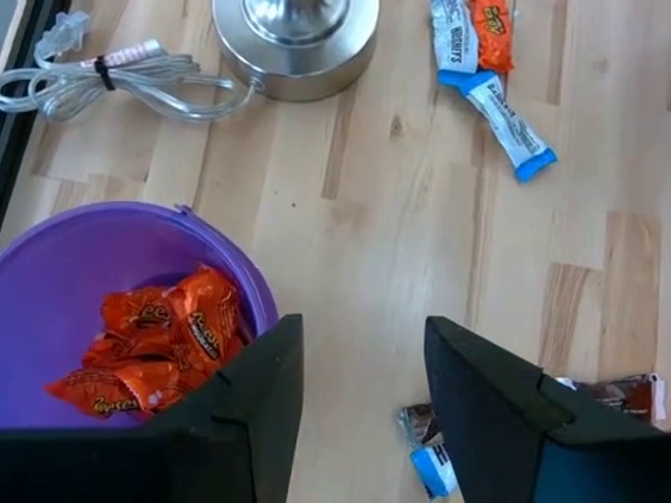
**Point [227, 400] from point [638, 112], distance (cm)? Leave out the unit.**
42.1

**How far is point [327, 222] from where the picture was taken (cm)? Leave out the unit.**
33.9

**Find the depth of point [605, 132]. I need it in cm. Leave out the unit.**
36.3

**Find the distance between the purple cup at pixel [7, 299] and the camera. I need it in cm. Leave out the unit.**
22.0

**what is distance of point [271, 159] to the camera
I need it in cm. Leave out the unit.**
34.5

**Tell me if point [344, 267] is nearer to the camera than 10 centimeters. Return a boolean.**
False

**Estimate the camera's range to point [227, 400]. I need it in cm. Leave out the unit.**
6.5

